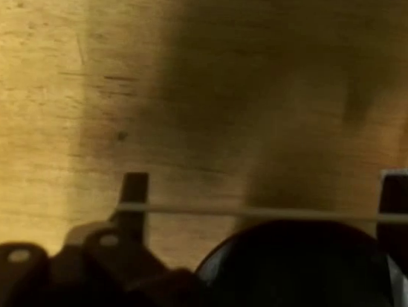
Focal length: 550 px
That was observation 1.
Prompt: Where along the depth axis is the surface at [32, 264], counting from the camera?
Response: I'd say 10.8 centimetres.

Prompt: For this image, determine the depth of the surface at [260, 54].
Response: I'd estimate 21.5 centimetres.

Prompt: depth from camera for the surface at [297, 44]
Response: The depth is 21.5 centimetres.

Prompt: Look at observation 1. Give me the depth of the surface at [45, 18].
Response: Somewhere near 21.2 centimetres.

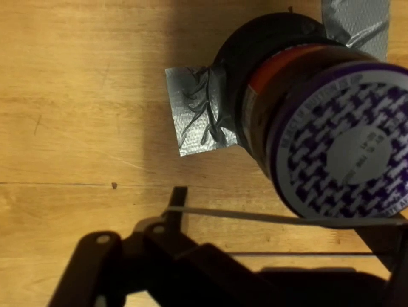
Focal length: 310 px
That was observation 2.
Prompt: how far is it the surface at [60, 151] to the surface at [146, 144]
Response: It comes to 7.0 centimetres.

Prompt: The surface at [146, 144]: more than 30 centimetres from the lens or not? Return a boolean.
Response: False

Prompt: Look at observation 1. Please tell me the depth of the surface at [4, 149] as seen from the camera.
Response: The camera is 22.7 centimetres from the surface at [4, 149].

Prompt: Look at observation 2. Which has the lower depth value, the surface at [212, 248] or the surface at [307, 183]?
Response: The surface at [212, 248] is nearer.

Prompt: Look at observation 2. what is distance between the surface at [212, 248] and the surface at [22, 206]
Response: About 24.2 centimetres apart.

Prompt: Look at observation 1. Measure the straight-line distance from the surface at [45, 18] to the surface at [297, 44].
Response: 10.1 centimetres

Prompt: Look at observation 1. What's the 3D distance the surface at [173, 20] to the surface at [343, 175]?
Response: It comes to 9.5 centimetres.

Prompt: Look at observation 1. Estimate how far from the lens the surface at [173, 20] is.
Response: I'd say 21.2 centimetres.

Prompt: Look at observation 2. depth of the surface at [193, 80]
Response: It's roughly 23.4 centimetres from the lens.

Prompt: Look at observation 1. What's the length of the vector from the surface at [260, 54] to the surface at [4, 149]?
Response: Roughly 11.4 centimetres.

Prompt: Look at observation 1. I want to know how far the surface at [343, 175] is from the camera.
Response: About 23.2 centimetres from the camera.

